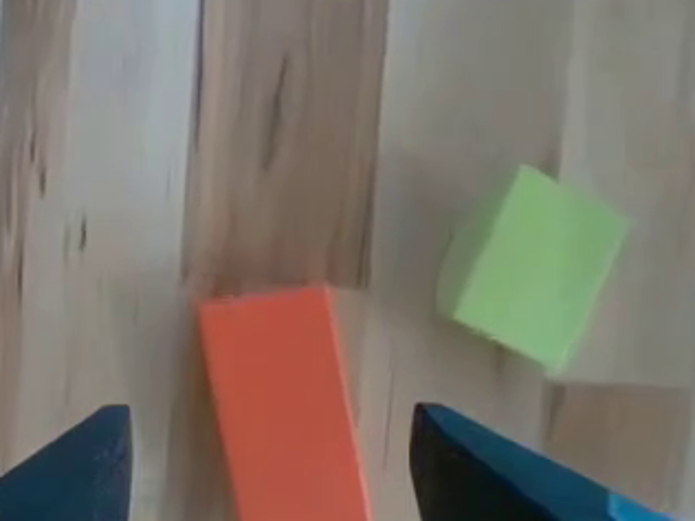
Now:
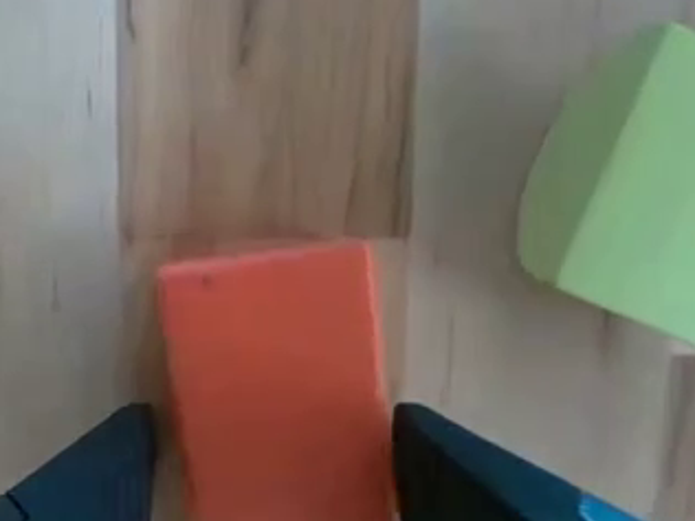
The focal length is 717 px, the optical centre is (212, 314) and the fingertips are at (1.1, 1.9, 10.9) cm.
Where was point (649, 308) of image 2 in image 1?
[512, 337]
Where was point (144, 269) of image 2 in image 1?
[193, 298]
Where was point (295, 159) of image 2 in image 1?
[296, 232]
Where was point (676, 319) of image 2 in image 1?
[532, 347]
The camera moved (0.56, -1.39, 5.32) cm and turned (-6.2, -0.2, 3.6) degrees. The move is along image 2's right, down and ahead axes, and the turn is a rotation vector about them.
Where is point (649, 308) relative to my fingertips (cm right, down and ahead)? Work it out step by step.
Same point in image 1: (512, 337)
Lens distortion: small
Corrected for the turn = (512, 337) rotated by (6.2, 0.2, -3.6) degrees = (515, 240)
Parallax in x = 515 - 649 = -134 px
Pixels from centre = 515 - 212 = 303 px
Depth = (focal length × move right - pixels from centre × move ahead) / parallax = (717 × 0.56 - 303 × 5.32) / (-134) = (401.52 - 1611.96) / (-134) = -1210.44 / (-134) = 9.0 cm
Right of the camera = (x - centre x) × depth / focal length = (649 - 212) × 9.0 / 717 = 5.5 cm
Down from the camera = (y - centre y) × depth / focal length = (308 - 314) × 9.0 / 717 = -0.1 cm
From the fingertips = (right, down, depth) - fingertips = (5.5, -0.1, 9.0) - (1.1, 1.9, 10.9) = (4.4, -2.0, -1.9) cm
Would the fingertips close on that exact spot? no
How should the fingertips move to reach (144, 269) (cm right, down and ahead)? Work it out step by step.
Same point in image 1: (193, 298)
Lens distortion: small
Corrected for the turn = (193, 298) rotated by (6.2, 0.2, -3.6) degrees = (192, 221)
Parallax in x = 192 - 144 = 48 px
Pixels from centre = 192 - 212 = -20 px
Depth = (focal length × move right - pixels from centre × move ahead) / parallax = (717 × 0.56 - (-20) × 5.32) / 48 = (401.52 - (-106.4)) / 48 = 507.92 / 48 = 10.6 cm
Right of the camera = (x - centre x) × depth / focal length = (144 - 212) × 10.6 / 717 = -1.0 cm
Down from the camera = (y - centre y) × depth / focal length = (269 - 314) × 10.6 / 717 = -0.7 cm
From the fingertips = (right, down, depth) - fingertips = (-1.0, -0.7, 10.6) - (1.1, 1.9, 10.9) = (-2.1, -2.6, -0.3) cm
Would the fingertips close on that exact spot? no
